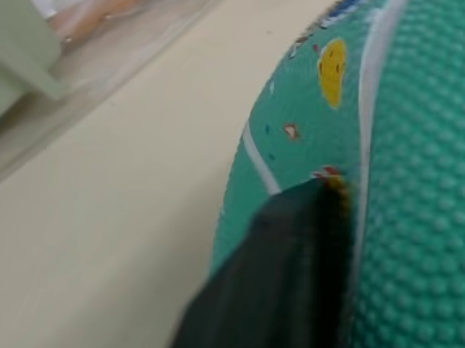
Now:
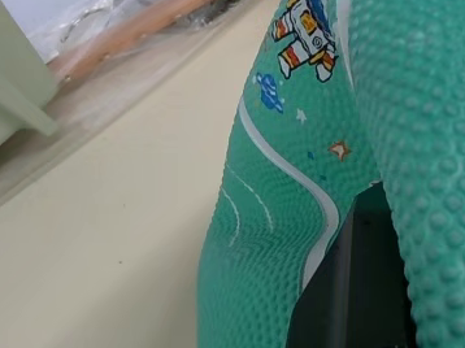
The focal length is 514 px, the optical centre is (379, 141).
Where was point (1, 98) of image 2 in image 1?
[7, 60]
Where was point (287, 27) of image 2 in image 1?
moved
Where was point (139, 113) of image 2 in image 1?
[149, 77]
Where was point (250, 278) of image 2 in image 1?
hidden
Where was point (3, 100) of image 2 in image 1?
[8, 63]
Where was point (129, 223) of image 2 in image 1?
[153, 193]
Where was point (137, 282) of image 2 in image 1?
[170, 252]
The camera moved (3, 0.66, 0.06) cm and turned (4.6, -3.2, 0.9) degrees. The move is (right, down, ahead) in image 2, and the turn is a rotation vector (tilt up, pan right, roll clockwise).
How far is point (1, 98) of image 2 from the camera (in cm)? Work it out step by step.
In image 1: (7, 60)
Lens distortion: too large to triangulate
Estimated depth ≈ 30.7 cm
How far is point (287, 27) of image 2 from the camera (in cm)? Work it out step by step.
In image 1: it moved, so can't triangulate
Estimated depth ≈ 12.5 cm
